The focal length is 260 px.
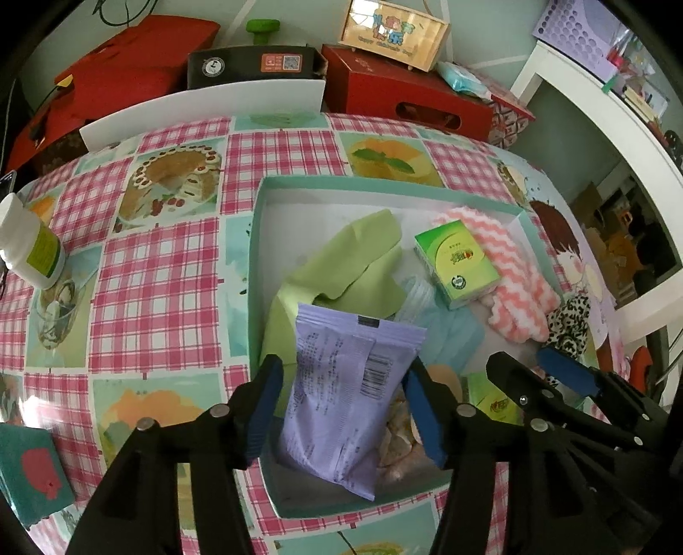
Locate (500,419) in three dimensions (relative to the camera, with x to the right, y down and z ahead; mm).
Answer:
(114, 90, 146)

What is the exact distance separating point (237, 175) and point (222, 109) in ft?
0.555

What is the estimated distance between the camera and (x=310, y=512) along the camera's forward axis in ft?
0.350

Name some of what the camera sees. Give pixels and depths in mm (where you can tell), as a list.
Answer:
- teal card [30, 477]
- teal-rimmed tray [255, 255]: 173 mm
- white shelf [598, 98]
- purple packet [341, 397]: 108 mm
- white bottle [30, 247]

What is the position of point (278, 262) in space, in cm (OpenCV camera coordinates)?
(-4.6, -2.3, 19.1)

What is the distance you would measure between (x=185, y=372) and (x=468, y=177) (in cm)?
37.5

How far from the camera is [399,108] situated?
1.205 feet

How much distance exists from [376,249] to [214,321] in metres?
0.135

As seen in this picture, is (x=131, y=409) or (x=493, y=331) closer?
(x=131, y=409)

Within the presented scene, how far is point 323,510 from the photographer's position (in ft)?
0.359

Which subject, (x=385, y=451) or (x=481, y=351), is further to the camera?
(x=481, y=351)

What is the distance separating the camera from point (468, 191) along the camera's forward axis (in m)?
0.283

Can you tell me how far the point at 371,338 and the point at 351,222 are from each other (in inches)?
5.34

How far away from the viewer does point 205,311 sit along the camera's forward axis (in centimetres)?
16.8

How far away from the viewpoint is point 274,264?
18.9cm

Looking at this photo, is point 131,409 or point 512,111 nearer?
point 131,409

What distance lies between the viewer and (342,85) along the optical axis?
1.109ft

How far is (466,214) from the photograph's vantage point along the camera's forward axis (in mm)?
230
